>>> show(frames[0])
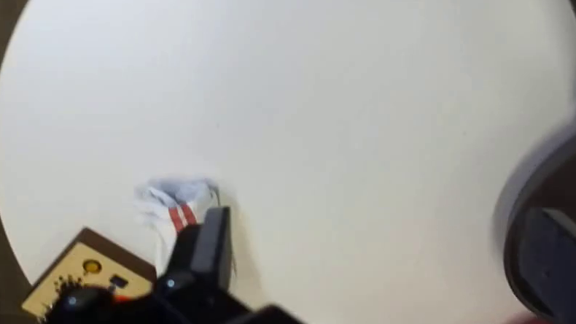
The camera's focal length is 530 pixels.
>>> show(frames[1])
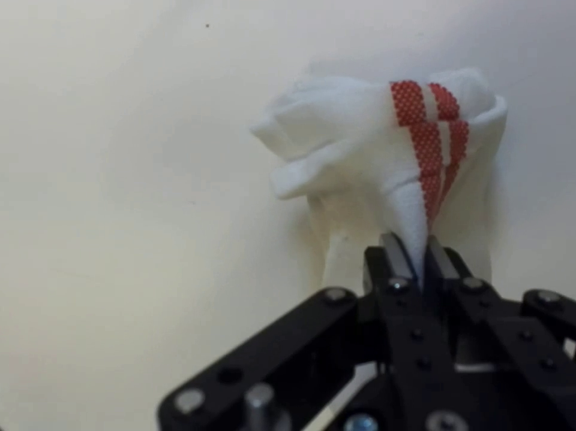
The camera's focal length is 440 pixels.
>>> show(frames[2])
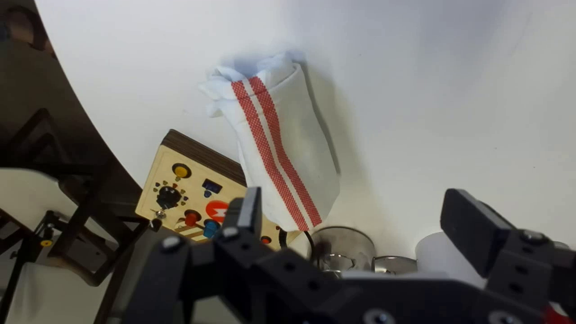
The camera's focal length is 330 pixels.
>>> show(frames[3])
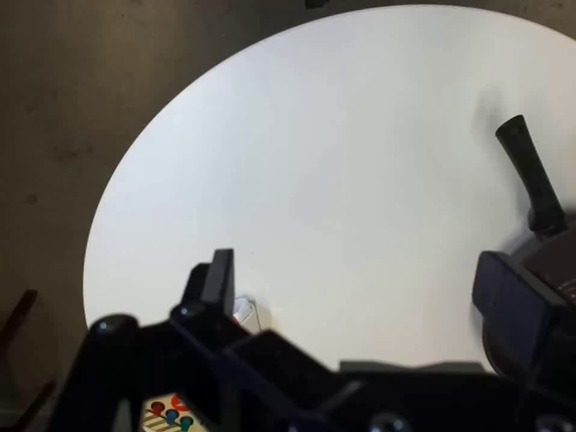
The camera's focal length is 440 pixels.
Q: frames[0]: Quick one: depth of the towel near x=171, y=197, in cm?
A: Estimated at 63.7 centimetres.
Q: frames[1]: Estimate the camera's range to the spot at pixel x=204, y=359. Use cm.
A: Maybe 30.5 centimetres.
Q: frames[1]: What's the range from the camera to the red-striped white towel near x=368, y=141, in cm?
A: Depth: 15.9 centimetres.
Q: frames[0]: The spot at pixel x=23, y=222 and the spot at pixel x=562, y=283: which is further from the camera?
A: The spot at pixel x=23, y=222 is deeper.
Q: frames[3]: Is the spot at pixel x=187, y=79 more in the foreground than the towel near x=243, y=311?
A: No
